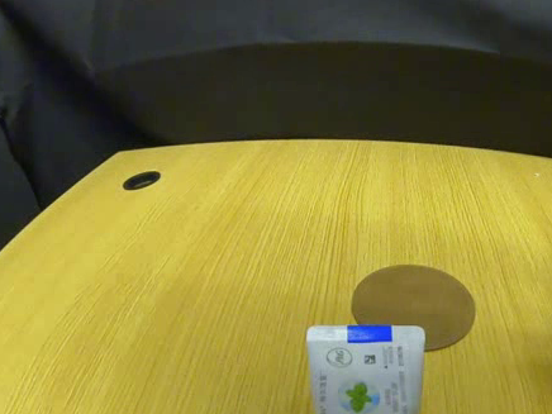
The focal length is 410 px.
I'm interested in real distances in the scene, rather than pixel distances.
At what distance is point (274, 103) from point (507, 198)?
33.6 centimetres

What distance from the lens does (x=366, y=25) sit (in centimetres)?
47.7

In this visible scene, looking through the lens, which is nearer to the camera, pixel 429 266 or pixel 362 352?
pixel 362 352

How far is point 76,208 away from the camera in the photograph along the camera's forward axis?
19.23 inches

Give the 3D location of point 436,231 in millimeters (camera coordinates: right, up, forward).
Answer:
(141, -20, 340)

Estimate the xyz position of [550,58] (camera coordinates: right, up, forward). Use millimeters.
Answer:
(331, 258, 425)

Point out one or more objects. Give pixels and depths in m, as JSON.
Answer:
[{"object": "wooden worktop", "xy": [125, 393], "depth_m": 0.223}]

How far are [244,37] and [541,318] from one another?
51.3 cm

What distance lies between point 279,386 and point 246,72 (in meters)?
0.47

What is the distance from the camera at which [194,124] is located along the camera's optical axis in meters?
0.60

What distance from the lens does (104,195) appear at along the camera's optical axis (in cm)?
50.5

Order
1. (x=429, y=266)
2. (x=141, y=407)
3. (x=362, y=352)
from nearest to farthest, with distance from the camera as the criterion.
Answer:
1. (x=362, y=352)
2. (x=141, y=407)
3. (x=429, y=266)

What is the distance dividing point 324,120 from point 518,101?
0.27 m

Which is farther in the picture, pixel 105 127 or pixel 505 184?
pixel 105 127

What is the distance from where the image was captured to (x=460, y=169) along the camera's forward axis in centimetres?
46.0

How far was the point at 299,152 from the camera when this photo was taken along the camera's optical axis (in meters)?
0.54

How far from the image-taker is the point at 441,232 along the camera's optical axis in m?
0.34

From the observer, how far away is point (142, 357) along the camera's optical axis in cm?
24.9
